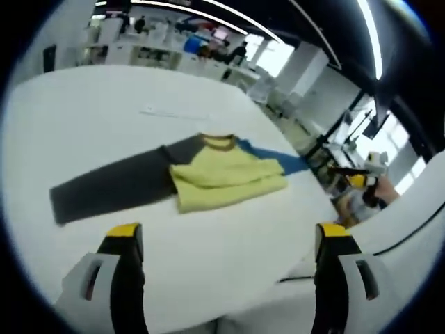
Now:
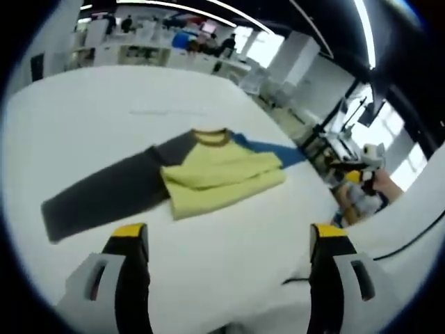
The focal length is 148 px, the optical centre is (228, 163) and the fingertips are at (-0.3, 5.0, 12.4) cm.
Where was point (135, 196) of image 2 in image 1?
[144, 189]
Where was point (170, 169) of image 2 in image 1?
[178, 167]
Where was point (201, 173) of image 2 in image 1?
[207, 173]
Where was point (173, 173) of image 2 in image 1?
[181, 171]
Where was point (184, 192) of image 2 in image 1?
[190, 189]
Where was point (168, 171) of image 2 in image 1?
[177, 169]
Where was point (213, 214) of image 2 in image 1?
[216, 212]
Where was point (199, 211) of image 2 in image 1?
[204, 208]
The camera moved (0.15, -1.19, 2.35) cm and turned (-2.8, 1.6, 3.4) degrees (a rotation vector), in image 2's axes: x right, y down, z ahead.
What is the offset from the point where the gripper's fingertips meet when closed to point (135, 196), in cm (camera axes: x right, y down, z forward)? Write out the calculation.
Same point in image 1: (144, 189)
Lens distortion: too large to triangulate
Depth by eye ≈ 23.3 cm
Right of the camera ≈ -17.3 cm
Down from the camera ≈ 6.2 cm
Offset = (right, down, depth) - fingertips = (-17.3, 6.2, 23.3) - (-0.3, 5.0, 12.4) = (-17.0, 1.2, 10.9) cm
Between the fingers? no
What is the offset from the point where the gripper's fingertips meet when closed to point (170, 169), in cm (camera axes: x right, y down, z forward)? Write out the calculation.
Same point in image 1: (178, 167)
Lens distortion: small
Without the rotation = (178, 167) rotated by (2.8, -1.6, -3.4) degrees = (173, 163)
Shift in y = 163 - 169 = -6 px, too small to triangulate
Depth by eye ≈ 28.8 cm
Right of the camera ≈ -12.0 cm
Down from the camera ≈ 1.2 cm
Offset = (right, down, depth) - fingertips = (-12.0, 1.2, 28.8) - (-0.3, 5.0, 12.4) = (-11.7, -3.8, 16.4) cm
Between the fingers? no
